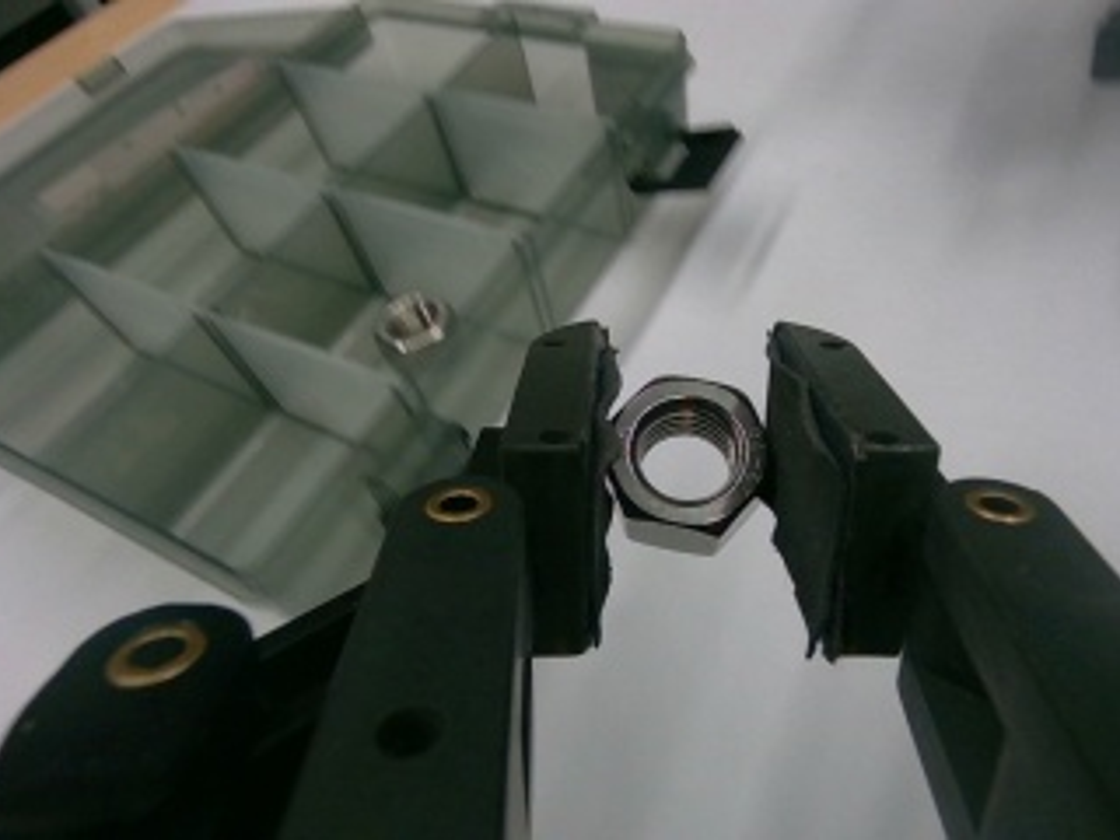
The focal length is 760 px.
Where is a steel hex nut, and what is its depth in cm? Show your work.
Pixel: (666, 519)
Edge pixels: (671, 549), (699, 380)
Span in pixels = sqrt((699 - 671)^2 + (549 - 380)^2) = 171 px
Physical span ≈ 2.2 cm
Depth = focal length * physical span / span in pixels = 760 * 2.2 / 171 = 9.8 cm
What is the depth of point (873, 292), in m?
0.218
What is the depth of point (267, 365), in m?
0.188
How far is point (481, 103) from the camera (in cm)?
22.3
